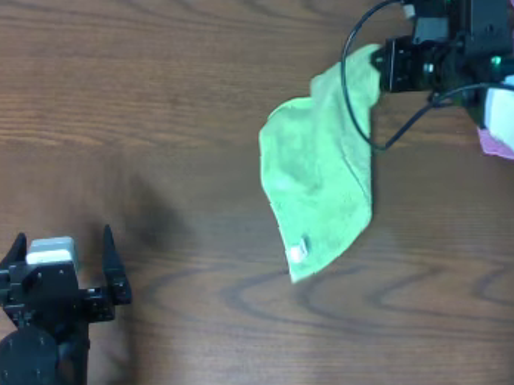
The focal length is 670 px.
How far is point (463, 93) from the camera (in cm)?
66.4
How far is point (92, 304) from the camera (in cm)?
69.7
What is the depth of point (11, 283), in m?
0.68
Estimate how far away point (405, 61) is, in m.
0.79
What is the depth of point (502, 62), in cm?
65.0
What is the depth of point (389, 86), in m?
0.80
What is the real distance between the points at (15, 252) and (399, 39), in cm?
48.8
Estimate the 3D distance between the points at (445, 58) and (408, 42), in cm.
5.1
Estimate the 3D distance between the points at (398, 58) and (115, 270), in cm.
39.7
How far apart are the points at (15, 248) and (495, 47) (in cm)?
54.9
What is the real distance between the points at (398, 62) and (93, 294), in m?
0.43
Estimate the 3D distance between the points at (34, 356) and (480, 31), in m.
0.52
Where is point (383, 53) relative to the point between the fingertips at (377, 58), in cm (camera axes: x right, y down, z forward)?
0.5, -0.1, -2.4
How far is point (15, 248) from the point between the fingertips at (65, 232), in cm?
5.7
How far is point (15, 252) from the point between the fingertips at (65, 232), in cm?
6.0
